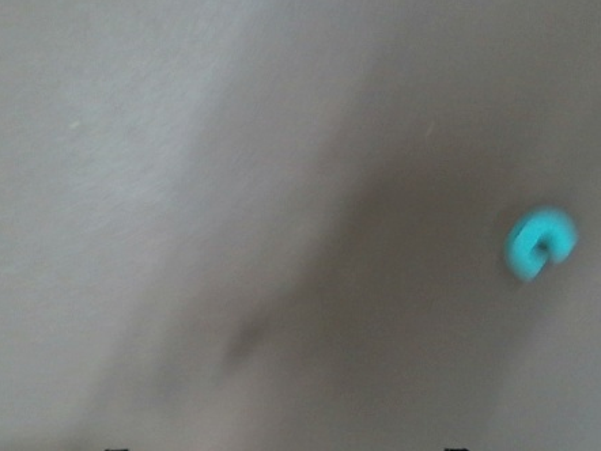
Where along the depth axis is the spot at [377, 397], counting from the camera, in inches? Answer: I'd estimate 8.9in.
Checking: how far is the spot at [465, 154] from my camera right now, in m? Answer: The camera is 0.208m from the spot at [465, 154].
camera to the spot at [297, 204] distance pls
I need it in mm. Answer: 209mm from the camera.
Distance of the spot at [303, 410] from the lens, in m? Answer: Its depth is about 0.226m.
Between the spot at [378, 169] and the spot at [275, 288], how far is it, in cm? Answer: I'd say 6.4cm.
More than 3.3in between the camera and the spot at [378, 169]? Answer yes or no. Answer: yes
